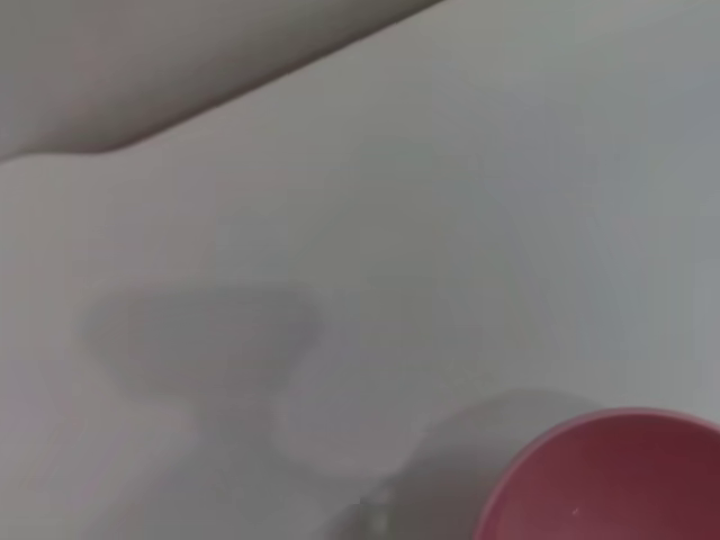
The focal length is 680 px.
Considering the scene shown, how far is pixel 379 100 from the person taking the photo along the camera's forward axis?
1.288 ft

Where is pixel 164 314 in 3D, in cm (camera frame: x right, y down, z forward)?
(-8.8, 2.0, 32.4)

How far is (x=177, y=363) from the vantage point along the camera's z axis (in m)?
0.313

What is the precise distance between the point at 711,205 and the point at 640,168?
4.2cm

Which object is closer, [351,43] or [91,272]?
[91,272]

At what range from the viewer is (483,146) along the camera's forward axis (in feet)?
1.259

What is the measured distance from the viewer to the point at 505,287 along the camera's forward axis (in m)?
0.345

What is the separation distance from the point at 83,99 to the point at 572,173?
26.4cm

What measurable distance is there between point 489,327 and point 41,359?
0.208 metres

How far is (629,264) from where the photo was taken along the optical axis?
358mm

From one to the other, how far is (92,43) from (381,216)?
0.164 metres

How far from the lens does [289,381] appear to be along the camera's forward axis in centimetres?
31.4

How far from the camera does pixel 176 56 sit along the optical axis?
37.3 centimetres

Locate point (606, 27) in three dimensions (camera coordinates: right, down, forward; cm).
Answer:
(15.9, -15.4, 43.3)

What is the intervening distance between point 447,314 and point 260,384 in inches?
3.79

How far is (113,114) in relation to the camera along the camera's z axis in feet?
1.239

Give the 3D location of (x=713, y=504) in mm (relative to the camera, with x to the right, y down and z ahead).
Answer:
(146, 94, 280)

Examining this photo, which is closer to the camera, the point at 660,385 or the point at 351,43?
the point at 660,385

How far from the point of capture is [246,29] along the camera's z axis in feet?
1.271

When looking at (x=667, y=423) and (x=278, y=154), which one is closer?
(x=667, y=423)
